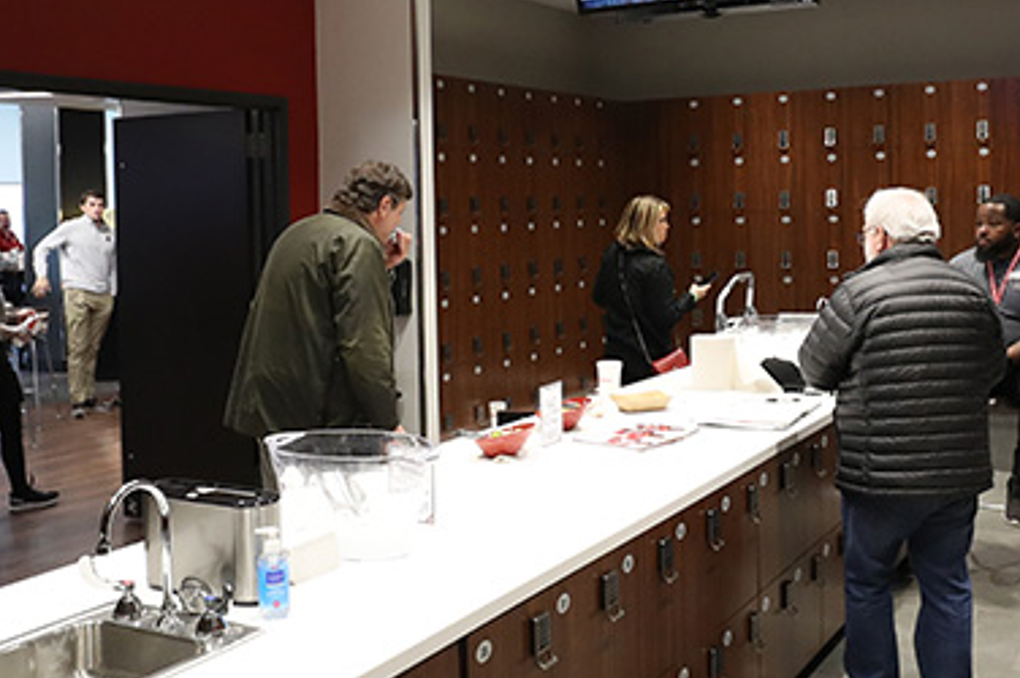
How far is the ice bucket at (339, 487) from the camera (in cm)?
302.0
